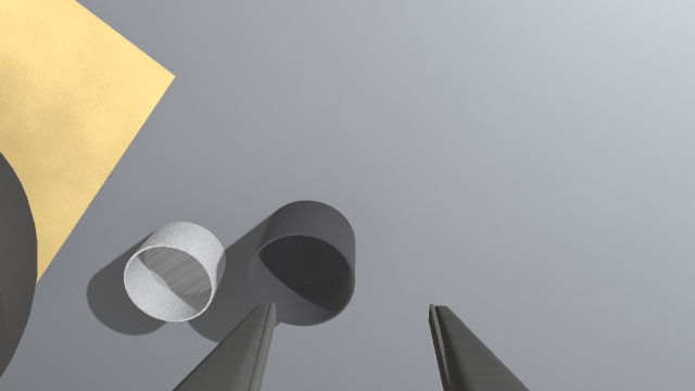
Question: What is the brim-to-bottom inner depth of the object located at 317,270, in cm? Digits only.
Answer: 3.4

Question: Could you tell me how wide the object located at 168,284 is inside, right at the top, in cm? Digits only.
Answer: 4.1

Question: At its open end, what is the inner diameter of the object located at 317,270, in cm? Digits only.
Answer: 4.6

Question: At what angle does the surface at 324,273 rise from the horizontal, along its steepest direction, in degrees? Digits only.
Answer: 0

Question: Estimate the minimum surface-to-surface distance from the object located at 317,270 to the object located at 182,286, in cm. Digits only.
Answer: 2.0

